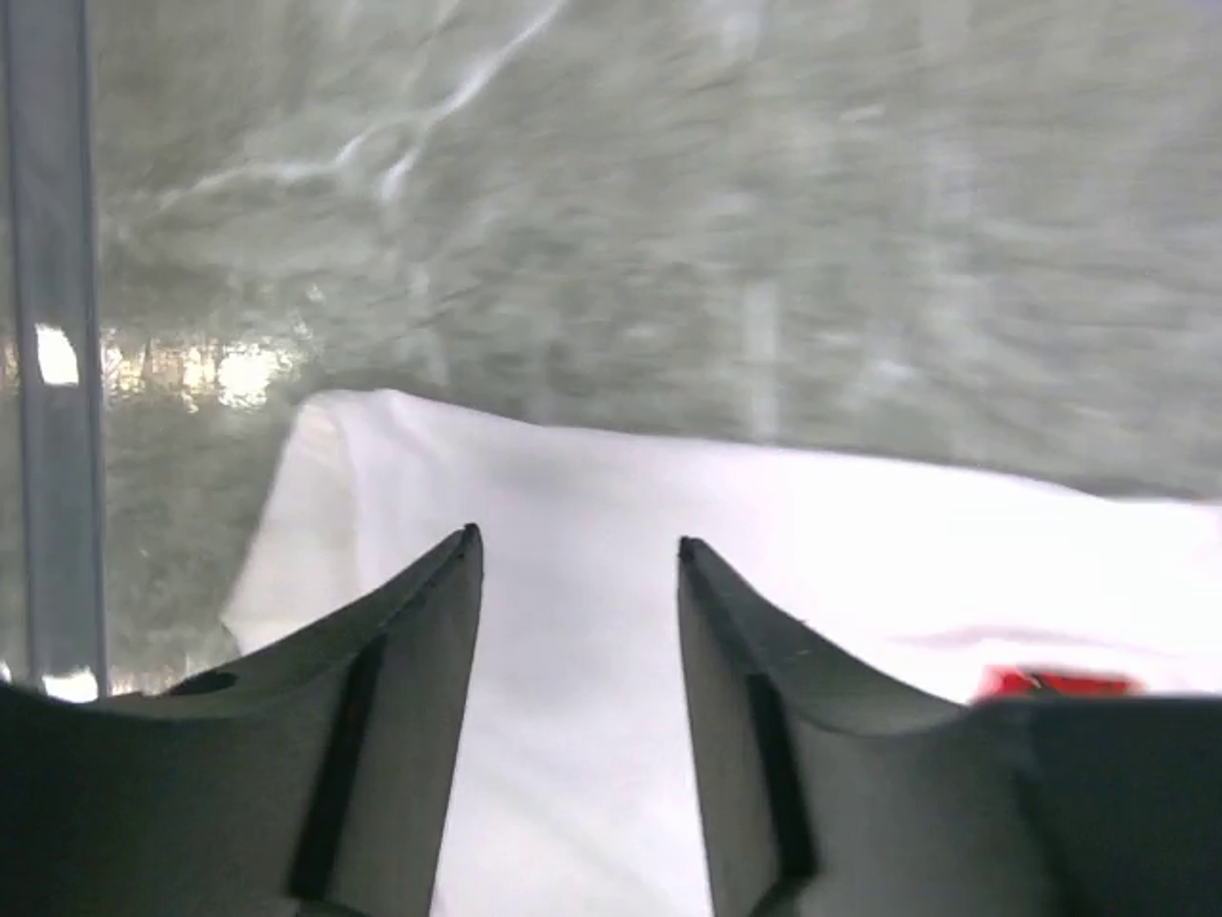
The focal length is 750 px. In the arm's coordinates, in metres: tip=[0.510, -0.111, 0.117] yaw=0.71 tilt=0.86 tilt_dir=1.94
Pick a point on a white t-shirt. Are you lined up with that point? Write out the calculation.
White t-shirt: at (944, 574)
Where the gripper would land, going straight down: (471, 488)
Gap right in the image ≈ 0.208 m
Gap up in the image ≈ -0.044 m
Image right, in the arm's axes = (cos(yaw), sin(yaw)) = (cos(0.71), sin(0.71)) = (0.758, 0.652)
Image up, in the arm's axes = (-sin(yaw), cos(yaw)) = (-0.652, 0.758)
Move = gap right × image right + gap up × image up = 0.208 × (0.758, 0.652) + (-0.044) × (-0.652, 0.758) = (0.186, 0.102) m
Target = tip + move = (0.510, -0.111) + (0.186, 0.102) = (0.696, -0.009) m
Length of the move = √(0.186² + 0.102²) = 0.212 m
Lined up (within 0.02 m)? 0.212 ≥ 0.02, so no
